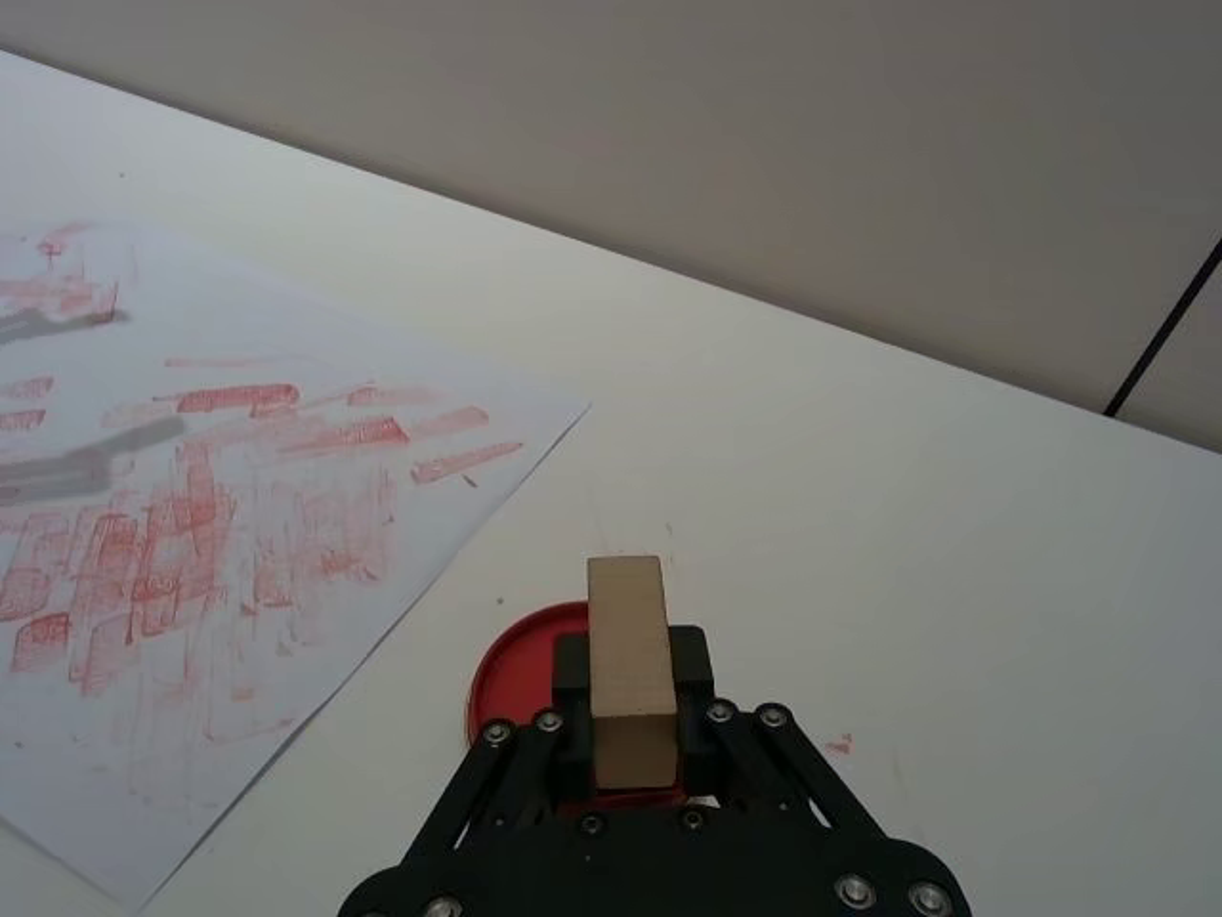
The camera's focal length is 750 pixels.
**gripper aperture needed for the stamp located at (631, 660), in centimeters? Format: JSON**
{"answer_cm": 1.7}

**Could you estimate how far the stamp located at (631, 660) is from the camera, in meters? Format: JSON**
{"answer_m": 0.155}

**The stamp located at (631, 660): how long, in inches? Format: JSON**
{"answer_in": 1.9}

